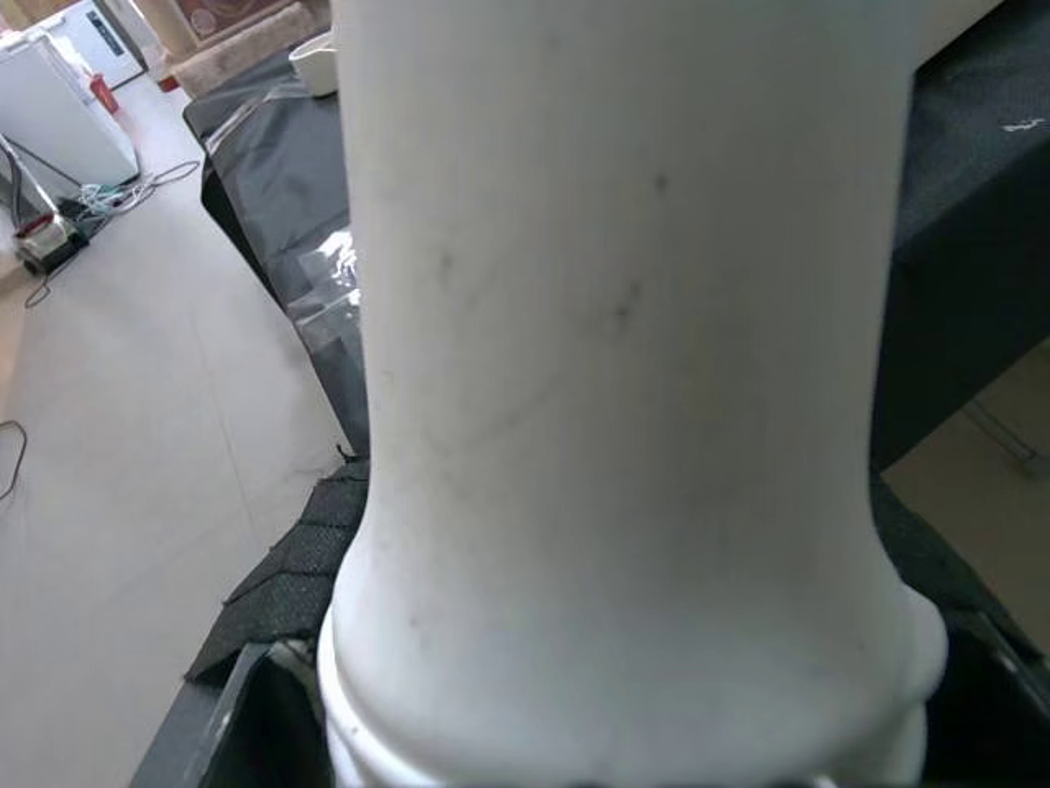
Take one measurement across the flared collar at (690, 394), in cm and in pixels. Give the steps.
True size ~ 4.5 cm
Opposite edges: (368, 394), (871, 394)
Size in pixels = 871 - 368 = 503 px
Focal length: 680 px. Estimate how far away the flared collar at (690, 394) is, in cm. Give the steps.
Distance from the camera = focal length * true size / size in pixels = 680 * 4.5 / 503 = 6.1 cm
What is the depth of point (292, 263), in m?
0.377
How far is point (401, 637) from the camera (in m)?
0.061
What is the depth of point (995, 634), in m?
0.063
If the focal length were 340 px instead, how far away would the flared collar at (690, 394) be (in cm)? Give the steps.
Distance from the camera = focal length * true size / size in pixels = 340 * 4.5 / 503 = 3.0 cm
